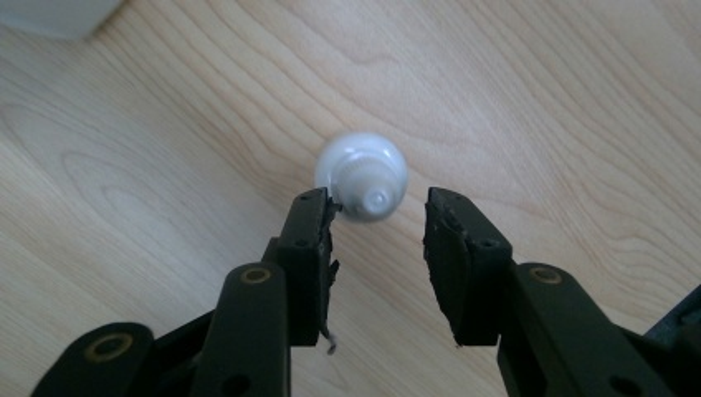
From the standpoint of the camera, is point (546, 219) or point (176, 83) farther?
point (546, 219)

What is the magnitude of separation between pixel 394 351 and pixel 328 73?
13.8 centimetres

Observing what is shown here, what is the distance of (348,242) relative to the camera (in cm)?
17.0

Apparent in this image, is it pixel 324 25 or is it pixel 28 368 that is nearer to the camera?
pixel 324 25

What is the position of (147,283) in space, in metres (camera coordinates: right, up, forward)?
(-0.095, -0.040, 0.168)

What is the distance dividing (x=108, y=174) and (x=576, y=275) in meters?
0.23

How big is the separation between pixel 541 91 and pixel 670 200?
0.09 meters

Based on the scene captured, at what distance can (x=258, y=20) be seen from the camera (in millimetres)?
149

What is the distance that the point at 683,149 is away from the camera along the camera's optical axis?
172mm

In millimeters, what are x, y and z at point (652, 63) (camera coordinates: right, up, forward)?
(138, 61, 163)

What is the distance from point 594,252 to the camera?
0.18 metres

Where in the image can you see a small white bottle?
(361, 174)

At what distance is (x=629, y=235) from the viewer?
17.8 cm

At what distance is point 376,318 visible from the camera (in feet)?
0.58

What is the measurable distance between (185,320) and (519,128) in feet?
0.60

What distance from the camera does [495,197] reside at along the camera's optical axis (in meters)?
0.17

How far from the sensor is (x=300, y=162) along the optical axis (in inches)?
6.36
